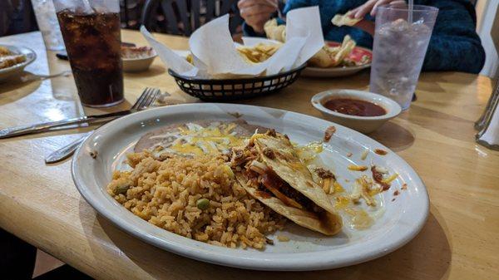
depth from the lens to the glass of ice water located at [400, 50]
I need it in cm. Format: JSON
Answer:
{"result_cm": 57.6}
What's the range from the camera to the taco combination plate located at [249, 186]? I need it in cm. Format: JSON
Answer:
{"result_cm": 40.5}
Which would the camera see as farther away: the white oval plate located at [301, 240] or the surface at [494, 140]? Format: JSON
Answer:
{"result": "surface at [494, 140]"}
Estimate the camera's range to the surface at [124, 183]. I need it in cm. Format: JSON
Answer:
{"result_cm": 39.7}
